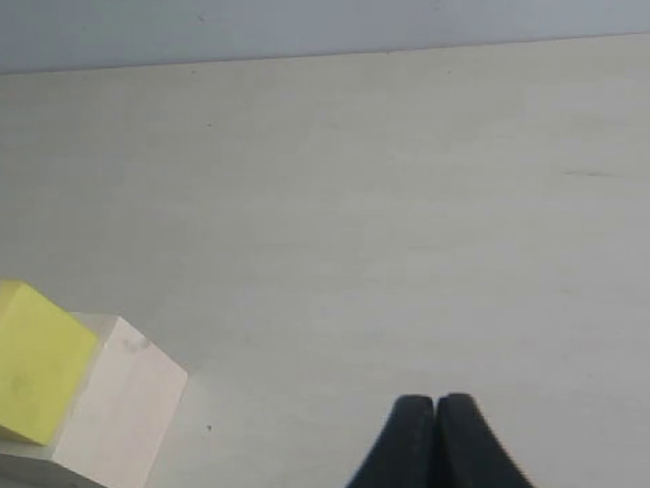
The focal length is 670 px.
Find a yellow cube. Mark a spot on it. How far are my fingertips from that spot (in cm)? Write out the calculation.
Where the fingertips would meet: at (435, 447), depth ≈ 12.0 cm
Yellow cube: at (42, 349), depth ≈ 32.6 cm
Ahead = object depth − fingertip depth = 32.6 − 12.0 = 20.6 cm
Right of the fingertips ≈ -18.6 cm
Down from the fingertips ≈ 1.0 cm
Total distance = √(ahead² + right² + down²) = √(20.6² + (-18.6)² + 1.0²) = 27.8 cm
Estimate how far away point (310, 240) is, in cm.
48.3
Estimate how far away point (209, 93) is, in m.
0.601
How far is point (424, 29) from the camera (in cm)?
55.9
